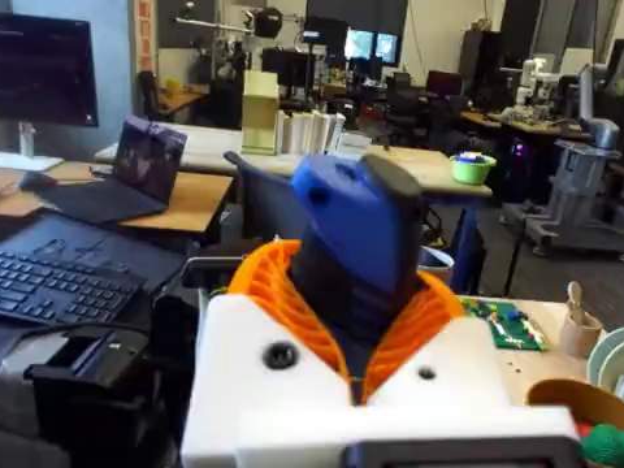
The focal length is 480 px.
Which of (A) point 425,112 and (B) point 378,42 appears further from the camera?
(B) point 378,42

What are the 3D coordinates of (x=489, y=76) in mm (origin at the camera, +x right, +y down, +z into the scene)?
(2029, -1812, 5278)

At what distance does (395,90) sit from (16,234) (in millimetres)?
4467

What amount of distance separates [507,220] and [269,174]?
3320 millimetres

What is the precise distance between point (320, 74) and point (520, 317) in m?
4.910

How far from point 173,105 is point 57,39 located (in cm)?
216.2

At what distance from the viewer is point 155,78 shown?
3116 millimetres

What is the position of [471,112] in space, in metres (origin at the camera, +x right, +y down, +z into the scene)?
(1.670, -1.278, 4.862)

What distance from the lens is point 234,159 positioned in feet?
5.360

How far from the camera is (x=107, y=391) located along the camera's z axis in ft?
1.159

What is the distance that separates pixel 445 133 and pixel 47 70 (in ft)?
12.303

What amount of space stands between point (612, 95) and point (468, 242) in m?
2.806

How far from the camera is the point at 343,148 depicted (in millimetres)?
2236

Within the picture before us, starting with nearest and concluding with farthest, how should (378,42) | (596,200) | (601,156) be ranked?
(601,156)
(596,200)
(378,42)

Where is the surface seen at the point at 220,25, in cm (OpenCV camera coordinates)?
(-100.0, -230.0, 530.6)

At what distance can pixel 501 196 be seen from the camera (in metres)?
4.467

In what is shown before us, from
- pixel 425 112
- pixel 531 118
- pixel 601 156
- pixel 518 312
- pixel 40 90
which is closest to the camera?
pixel 518 312

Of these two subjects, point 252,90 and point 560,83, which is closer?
point 252,90

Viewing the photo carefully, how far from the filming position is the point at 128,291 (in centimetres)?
78.3

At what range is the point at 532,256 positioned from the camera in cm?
364.7

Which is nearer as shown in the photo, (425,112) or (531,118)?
(531,118)

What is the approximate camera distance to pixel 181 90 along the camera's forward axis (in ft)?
15.186

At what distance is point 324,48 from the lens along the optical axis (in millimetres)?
5551
